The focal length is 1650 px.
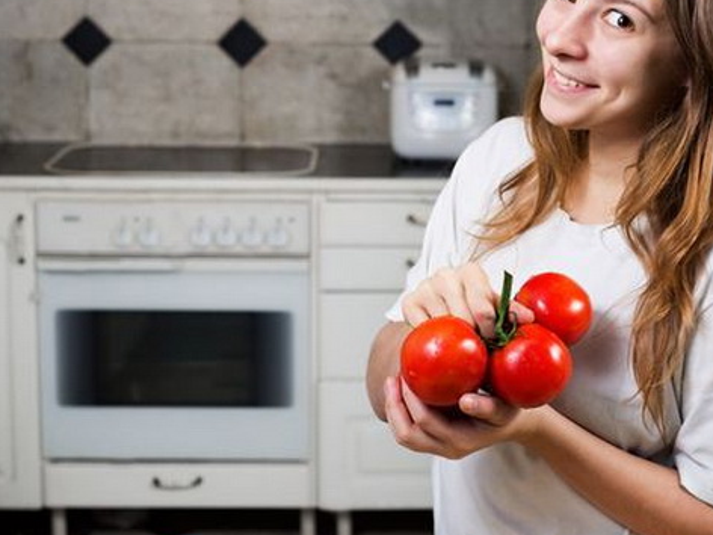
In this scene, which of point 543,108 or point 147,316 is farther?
point 147,316

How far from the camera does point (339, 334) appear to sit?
3.58 meters

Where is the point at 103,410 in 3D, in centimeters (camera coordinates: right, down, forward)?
(-55, 31, 364)

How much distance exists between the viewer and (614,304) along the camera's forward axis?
1449 millimetres

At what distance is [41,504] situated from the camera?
12.1 feet

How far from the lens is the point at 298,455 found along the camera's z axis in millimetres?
3669

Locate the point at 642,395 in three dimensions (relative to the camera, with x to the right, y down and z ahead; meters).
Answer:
(0.25, 0.11, 1.43)

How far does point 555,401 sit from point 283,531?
2473mm

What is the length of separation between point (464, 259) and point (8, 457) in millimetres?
2309

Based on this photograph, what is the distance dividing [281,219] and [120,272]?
36 cm

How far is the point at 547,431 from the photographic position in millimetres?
1374

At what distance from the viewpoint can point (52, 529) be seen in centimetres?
383

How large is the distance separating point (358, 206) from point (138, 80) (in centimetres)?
83

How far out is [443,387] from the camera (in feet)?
4.13

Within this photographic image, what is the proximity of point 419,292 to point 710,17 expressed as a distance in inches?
12.9

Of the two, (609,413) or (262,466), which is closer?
(609,413)

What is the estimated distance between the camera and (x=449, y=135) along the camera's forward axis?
12.0 ft

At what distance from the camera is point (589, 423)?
4.84ft

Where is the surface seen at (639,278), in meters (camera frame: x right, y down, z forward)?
(0.25, 0.01, 1.44)

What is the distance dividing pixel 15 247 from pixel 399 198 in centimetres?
83
